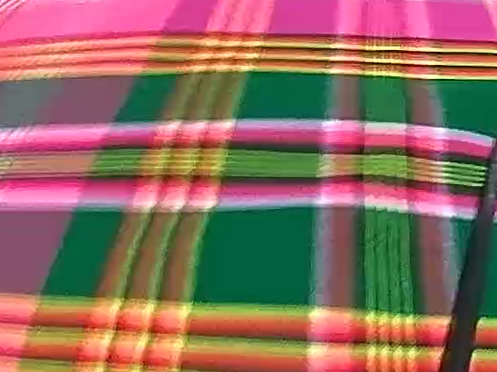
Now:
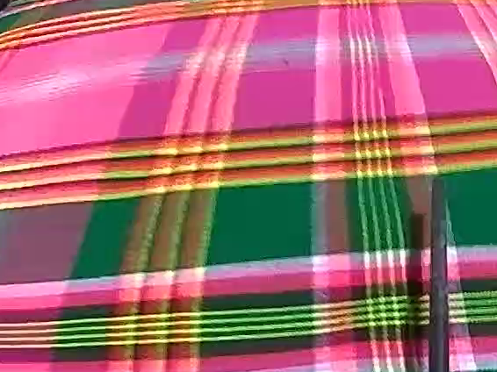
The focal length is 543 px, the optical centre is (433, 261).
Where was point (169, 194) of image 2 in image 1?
[207, 72]
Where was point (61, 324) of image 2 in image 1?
[98, 155]
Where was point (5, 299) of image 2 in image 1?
[49, 137]
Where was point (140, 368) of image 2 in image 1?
[166, 188]
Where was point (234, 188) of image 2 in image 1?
[264, 72]
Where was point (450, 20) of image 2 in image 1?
out of view
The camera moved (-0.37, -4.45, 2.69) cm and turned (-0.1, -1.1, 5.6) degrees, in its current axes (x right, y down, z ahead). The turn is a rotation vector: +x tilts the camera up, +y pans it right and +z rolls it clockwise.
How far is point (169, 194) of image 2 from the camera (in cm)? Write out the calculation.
Match in image 1: (207, 72)
Lens distortion: too large to triangulate
Depth ≈ 17.0 cm
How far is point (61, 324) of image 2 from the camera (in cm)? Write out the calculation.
Match in image 1: (98, 155)
Lens distortion: too large to triangulate
Depth ≈ 13.5 cm
